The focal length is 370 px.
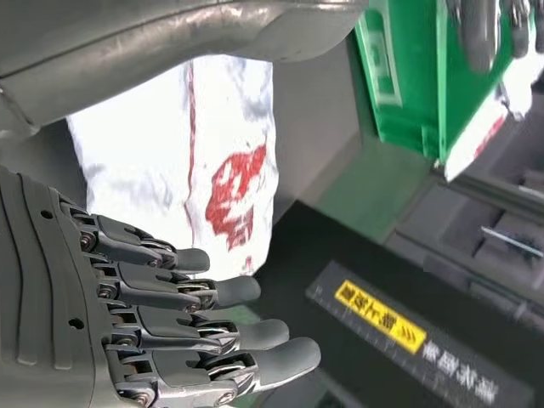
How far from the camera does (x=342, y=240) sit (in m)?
0.431

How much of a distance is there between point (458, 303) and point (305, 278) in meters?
0.150

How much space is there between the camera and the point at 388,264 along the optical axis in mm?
399

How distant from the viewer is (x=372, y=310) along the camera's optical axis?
14.83 inches

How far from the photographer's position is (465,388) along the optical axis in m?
0.318

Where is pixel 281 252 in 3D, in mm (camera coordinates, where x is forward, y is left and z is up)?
(445, -11, -58)

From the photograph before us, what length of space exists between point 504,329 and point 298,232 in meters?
0.221

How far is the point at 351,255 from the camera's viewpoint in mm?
416

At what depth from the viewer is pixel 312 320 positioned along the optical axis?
0.388 m

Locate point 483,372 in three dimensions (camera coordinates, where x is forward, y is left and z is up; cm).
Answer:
(32.2, -17.8, -14.3)

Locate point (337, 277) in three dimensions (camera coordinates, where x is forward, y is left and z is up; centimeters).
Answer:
(40.6, -7.1, -8.0)

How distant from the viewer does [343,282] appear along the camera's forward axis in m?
0.402

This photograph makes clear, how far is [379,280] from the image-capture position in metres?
0.392

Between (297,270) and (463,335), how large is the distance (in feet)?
0.559

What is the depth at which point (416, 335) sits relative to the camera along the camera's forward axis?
352 mm
